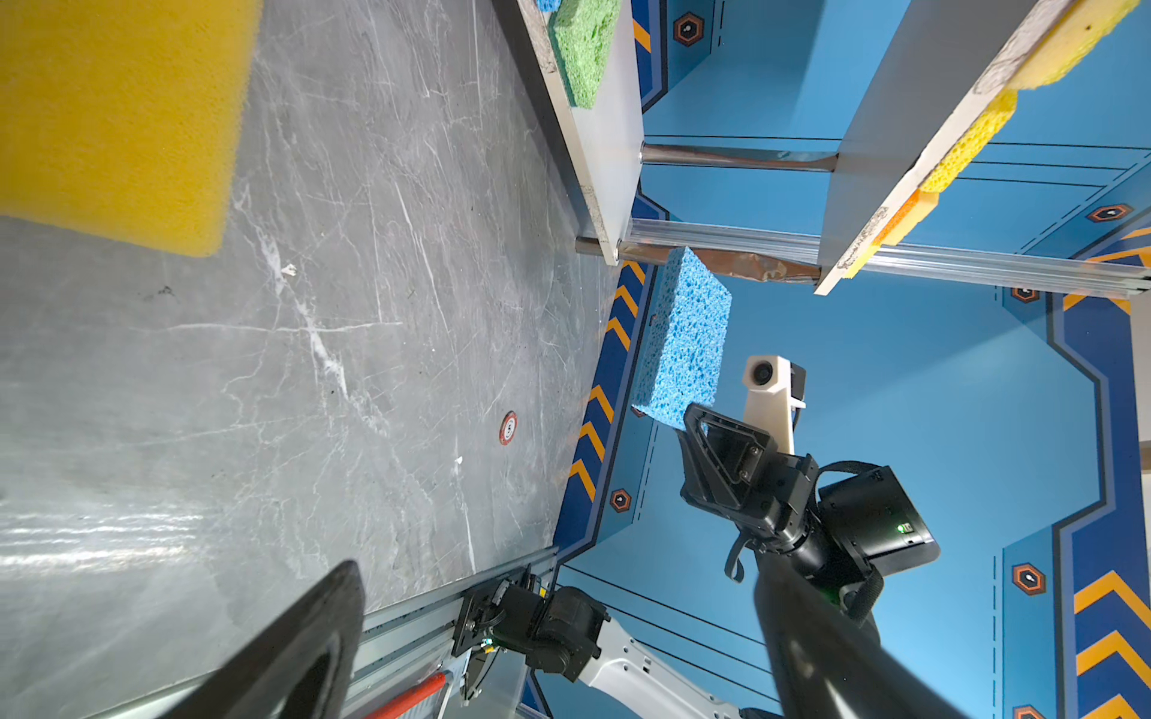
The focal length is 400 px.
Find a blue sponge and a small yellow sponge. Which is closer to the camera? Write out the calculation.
Blue sponge: pixel (681, 353), depth ≈ 29.9 cm
Small yellow sponge: pixel (121, 78), depth ≈ 12.8 cm
Comparison: 12.8 < 29.9
Closer: small yellow sponge
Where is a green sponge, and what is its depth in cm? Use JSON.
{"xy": [569, 28], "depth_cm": 28.3}
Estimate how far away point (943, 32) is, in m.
0.299
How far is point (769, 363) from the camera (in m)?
0.362
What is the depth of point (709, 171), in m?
0.818
